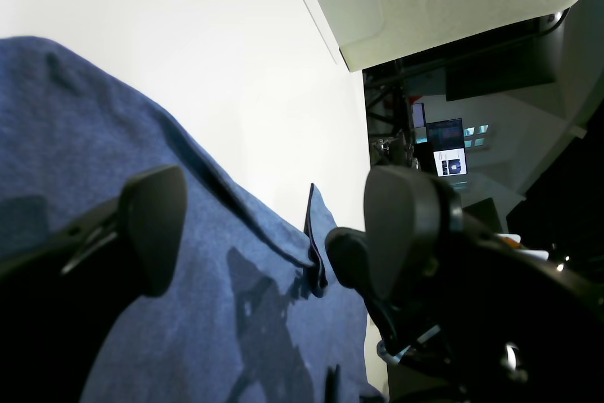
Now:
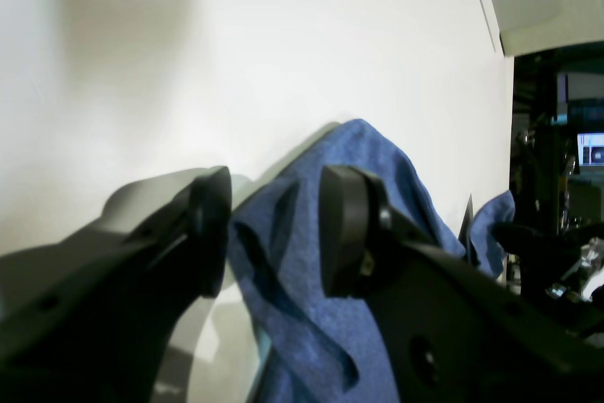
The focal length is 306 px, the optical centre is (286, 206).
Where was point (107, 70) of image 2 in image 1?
out of view
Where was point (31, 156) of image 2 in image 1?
out of view
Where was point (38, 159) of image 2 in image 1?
out of view
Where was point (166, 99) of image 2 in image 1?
out of view
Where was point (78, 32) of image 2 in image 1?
out of view
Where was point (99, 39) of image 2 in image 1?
out of view
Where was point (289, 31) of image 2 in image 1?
out of view
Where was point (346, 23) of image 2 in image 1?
out of view
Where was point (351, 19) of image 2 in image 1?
out of view
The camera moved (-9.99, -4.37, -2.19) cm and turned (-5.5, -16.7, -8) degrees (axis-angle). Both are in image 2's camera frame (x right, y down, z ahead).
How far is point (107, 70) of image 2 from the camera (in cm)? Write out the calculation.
Same point in image 1: out of view, so can't triangulate
Depth by eye ≈ 9.5 cm
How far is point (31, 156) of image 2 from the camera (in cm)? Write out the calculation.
Same point in image 1: out of view, so can't triangulate
Depth by eye ≈ 8.3 cm
